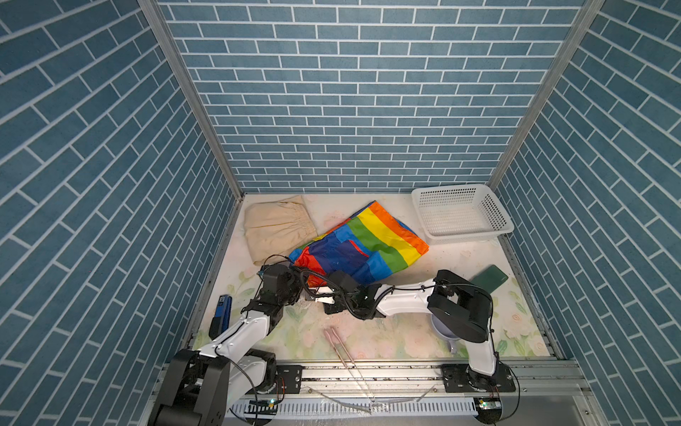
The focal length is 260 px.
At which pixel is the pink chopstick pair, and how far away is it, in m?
(338, 339), 0.798 m
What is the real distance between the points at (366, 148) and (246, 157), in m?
0.520
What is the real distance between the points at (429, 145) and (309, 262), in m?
0.666
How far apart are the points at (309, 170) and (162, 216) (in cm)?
58.7
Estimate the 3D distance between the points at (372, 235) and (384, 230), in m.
0.057
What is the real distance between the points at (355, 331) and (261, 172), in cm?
78.7
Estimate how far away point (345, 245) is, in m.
1.048
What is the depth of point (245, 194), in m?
1.270
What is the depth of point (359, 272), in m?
0.921
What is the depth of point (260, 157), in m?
1.126
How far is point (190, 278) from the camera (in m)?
0.912
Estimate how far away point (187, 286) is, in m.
0.892
